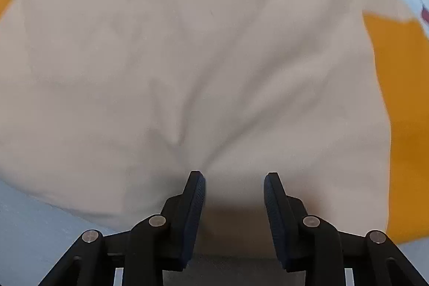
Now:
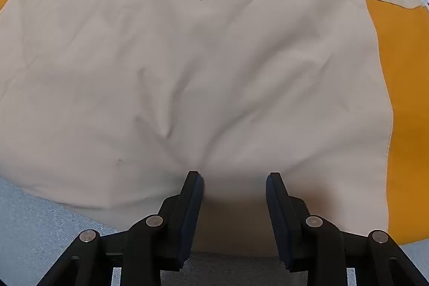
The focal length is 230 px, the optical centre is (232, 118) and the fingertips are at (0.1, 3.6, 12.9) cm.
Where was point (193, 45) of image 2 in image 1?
[201, 57]
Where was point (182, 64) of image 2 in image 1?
[191, 75]
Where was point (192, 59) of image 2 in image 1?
[200, 70]
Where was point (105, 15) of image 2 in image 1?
[113, 25]
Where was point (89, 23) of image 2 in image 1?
[98, 31]
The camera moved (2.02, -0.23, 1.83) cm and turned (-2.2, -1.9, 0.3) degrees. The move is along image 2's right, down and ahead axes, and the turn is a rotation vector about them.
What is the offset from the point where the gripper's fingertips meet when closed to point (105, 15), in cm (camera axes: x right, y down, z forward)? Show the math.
Match in image 1: (113, 25)
Lens distortion: too large to triangulate
Depth ≈ 15.8 cm
Right of the camera ≈ -10.8 cm
Down from the camera ≈ -8.7 cm
From the fingertips = (right, down, depth) − fingertips = (-10.8, -8.7, 15.8) − (0.1, 3.6, 12.9) = (-10.9, -12.3, 2.9) cm
Between the fingers? no
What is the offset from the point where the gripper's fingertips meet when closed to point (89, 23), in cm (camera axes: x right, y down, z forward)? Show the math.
Match in image 1: (98, 31)
Lens distortion: too large to triangulate
Depth ≈ 15.6 cm
Right of the camera ≈ -12.3 cm
Down from the camera ≈ -8.2 cm
From the fingertips = (right, down, depth) − fingertips = (-12.3, -8.2, 15.6) − (0.1, 3.6, 12.9) = (-12.4, -11.8, 2.7) cm
Between the fingers? no
